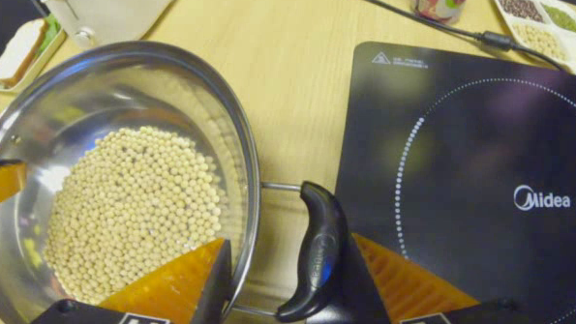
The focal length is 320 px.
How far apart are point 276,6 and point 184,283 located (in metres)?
0.341

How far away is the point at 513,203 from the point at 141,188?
250mm

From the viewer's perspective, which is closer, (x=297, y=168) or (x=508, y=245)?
(x=508, y=245)

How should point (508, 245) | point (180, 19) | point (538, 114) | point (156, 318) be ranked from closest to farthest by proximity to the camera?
1. point (156, 318)
2. point (508, 245)
3. point (538, 114)
4. point (180, 19)

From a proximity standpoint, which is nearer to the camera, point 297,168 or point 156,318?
point 156,318

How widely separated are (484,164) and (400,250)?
3.18 inches

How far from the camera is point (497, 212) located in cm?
15.4

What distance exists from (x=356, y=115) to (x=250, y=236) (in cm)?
11.5

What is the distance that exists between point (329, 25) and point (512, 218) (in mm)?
270

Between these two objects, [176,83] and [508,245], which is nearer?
[508,245]

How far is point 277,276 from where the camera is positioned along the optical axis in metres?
0.201

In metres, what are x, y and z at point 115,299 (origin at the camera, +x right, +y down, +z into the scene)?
(-0.059, 0.057, 0.087)

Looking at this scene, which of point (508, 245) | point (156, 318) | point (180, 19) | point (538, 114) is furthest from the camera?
point (180, 19)

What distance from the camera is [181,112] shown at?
20.7 cm

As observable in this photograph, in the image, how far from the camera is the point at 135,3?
271mm

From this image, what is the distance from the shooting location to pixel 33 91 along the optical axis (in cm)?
17.6

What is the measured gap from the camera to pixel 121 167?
214mm

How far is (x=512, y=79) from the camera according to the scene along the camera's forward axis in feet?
0.619

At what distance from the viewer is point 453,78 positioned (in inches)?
7.81

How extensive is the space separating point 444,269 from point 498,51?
0.269 meters

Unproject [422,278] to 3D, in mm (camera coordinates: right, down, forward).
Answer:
(50, 51, 102)

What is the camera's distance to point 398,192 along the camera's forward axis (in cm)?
17.2

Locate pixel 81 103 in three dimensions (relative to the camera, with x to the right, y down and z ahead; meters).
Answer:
(-0.165, -0.048, 0.205)
